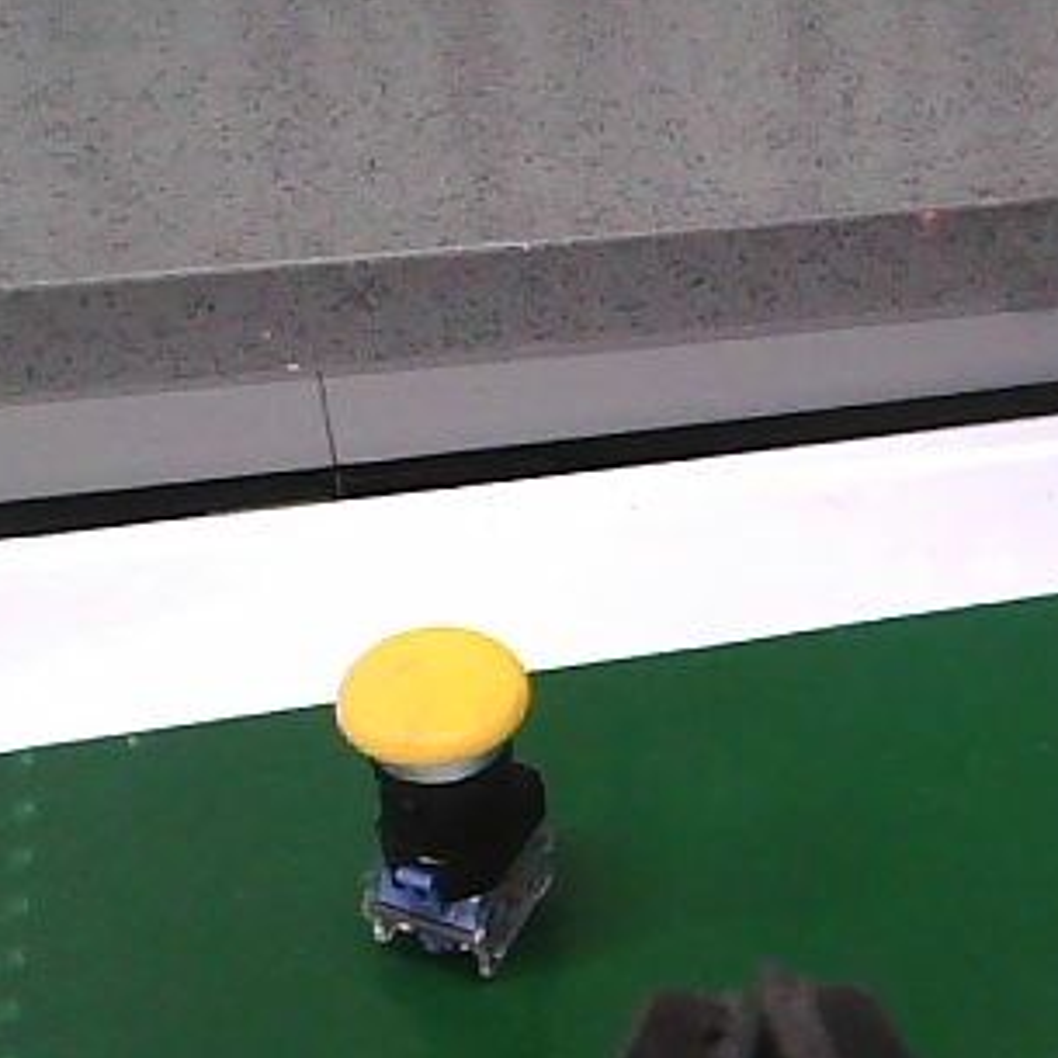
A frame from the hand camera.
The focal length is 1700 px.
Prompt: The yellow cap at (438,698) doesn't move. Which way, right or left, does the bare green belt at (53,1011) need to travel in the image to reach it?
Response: right

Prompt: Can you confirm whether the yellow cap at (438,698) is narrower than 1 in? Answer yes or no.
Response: no

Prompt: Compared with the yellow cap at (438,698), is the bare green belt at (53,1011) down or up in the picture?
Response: down

